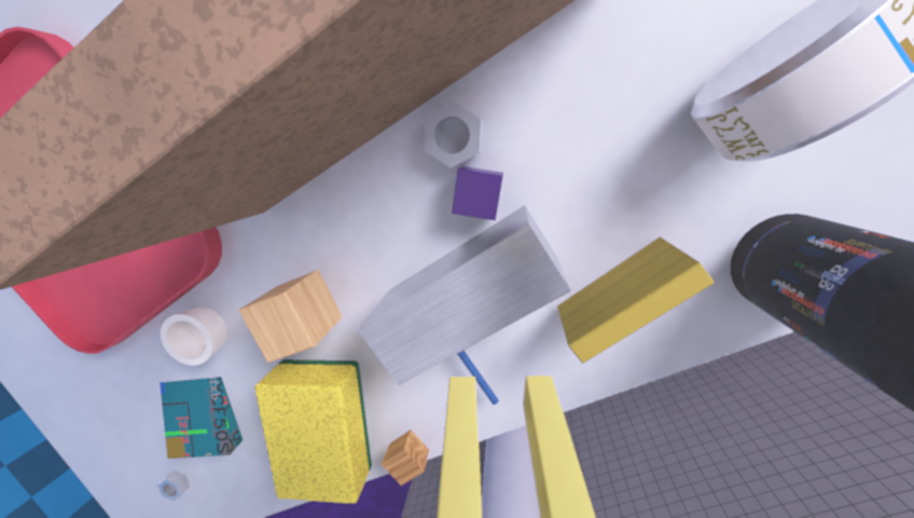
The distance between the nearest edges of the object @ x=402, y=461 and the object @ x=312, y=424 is 1.6 cm.
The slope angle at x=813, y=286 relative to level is 90°.
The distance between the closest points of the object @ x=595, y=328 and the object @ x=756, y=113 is 4.9 cm.
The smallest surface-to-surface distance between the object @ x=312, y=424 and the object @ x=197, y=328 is 4.3 cm.
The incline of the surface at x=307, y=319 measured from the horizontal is 89°.
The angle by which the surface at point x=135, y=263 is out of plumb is 90°.
